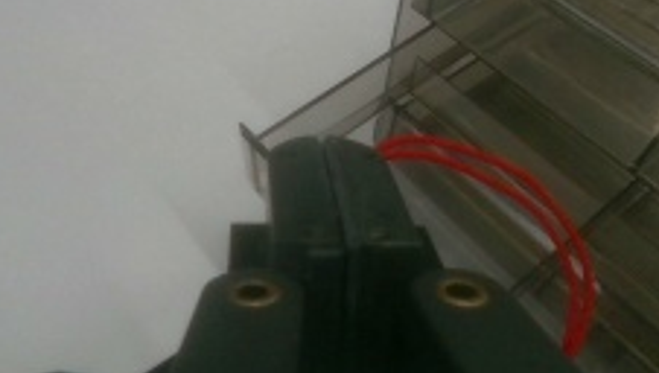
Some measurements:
- camera depth of point (444, 354) (cm): 6
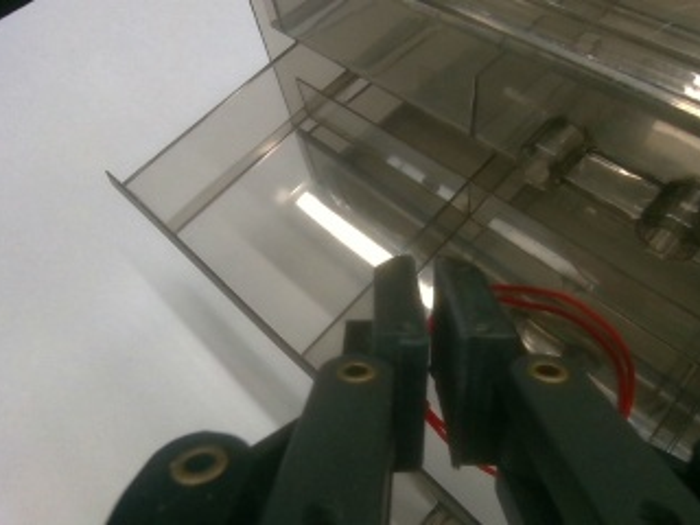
- camera depth of the pulled-out drawer at (235, 206) (cm): 21
